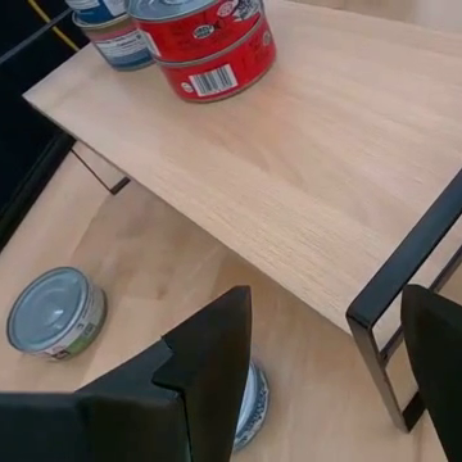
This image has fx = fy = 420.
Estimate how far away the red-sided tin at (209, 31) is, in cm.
26.4
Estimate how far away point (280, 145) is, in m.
0.249
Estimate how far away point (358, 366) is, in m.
0.315
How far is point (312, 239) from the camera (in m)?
0.207
